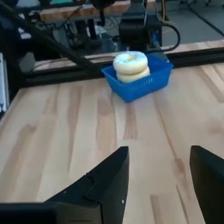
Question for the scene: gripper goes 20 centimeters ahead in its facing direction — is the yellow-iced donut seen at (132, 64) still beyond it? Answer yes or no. Yes.
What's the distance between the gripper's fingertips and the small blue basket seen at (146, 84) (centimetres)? 43.8
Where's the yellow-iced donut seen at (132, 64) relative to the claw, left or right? left
